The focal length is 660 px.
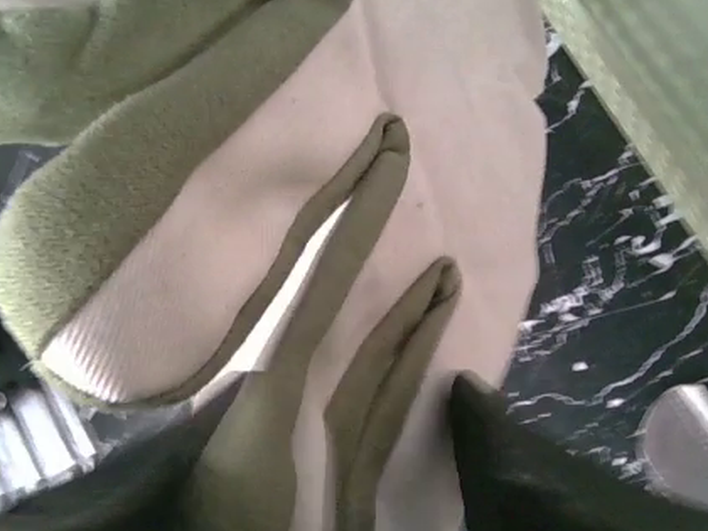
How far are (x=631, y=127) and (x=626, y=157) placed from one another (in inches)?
1.12

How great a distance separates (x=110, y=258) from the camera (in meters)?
0.077

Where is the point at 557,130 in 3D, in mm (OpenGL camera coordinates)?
(121, 80, -397)

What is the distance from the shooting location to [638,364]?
357mm

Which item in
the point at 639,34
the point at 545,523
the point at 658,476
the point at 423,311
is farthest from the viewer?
the point at 639,34

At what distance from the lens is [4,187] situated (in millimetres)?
524

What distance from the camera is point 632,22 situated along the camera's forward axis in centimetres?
39.1

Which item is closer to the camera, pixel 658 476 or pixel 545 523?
pixel 545 523

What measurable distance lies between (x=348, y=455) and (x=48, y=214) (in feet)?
0.221

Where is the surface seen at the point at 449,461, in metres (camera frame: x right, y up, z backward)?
(0.019, -0.040, -0.133)

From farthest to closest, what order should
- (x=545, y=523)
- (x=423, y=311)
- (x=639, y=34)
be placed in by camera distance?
1. (x=639, y=34)
2. (x=423, y=311)
3. (x=545, y=523)

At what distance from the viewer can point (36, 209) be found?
0.242ft

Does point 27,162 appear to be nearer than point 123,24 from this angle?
No

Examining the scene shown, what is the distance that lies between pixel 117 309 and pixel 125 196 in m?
0.013

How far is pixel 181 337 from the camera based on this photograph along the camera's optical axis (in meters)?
0.084

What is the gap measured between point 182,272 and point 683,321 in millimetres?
338

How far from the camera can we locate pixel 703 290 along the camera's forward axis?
0.354m

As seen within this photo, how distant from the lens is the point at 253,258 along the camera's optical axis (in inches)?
3.60

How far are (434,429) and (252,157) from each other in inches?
2.62

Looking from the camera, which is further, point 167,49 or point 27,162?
point 27,162

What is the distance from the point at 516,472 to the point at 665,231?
1.058 feet

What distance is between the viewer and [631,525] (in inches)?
2.48

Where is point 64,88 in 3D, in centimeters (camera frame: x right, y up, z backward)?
(-3.9, 2.4, -9.0)
